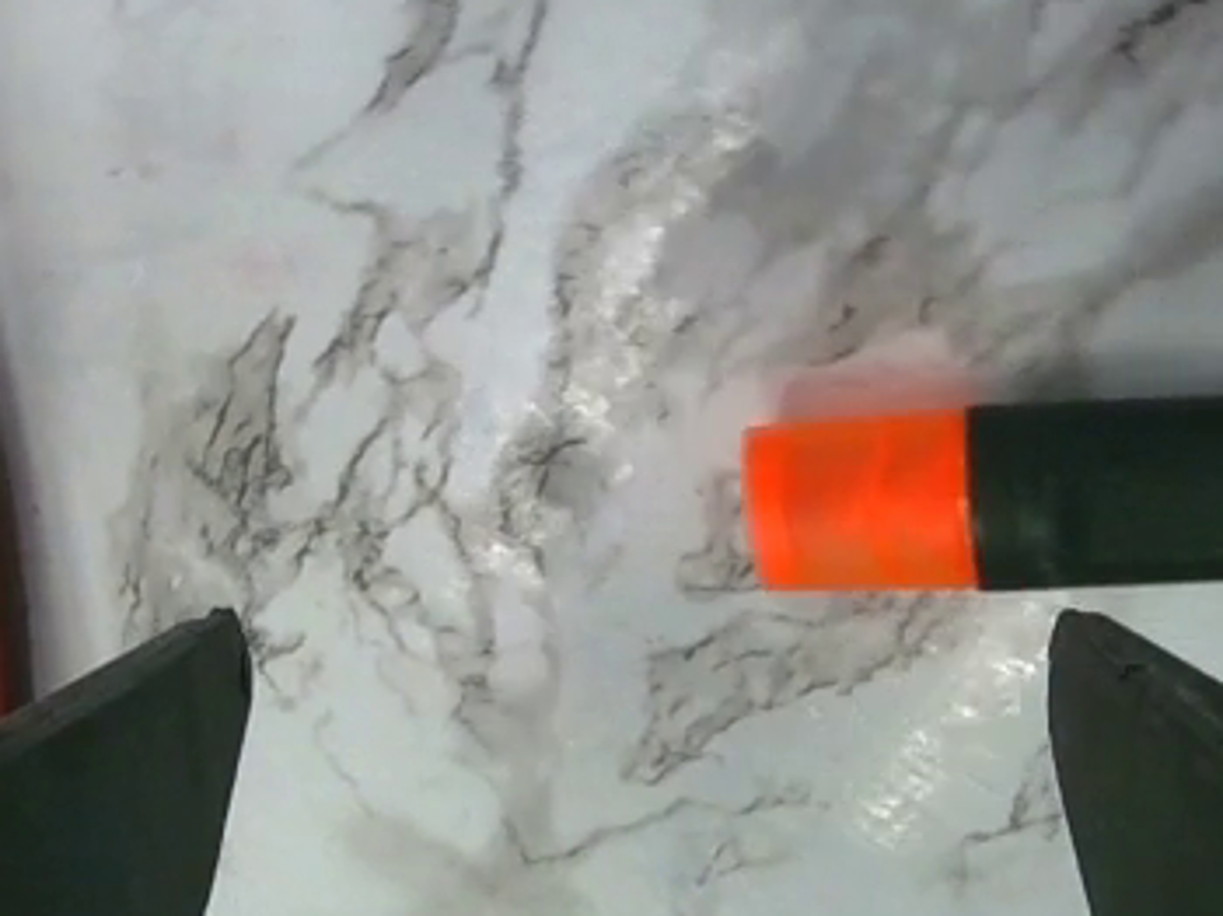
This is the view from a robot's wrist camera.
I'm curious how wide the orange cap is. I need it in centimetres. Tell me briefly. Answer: The orange cap measures 3.2 cm across.
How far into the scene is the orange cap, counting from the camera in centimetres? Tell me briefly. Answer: Seen from the camera, the orange cap lies at a depth of 19.1 cm.
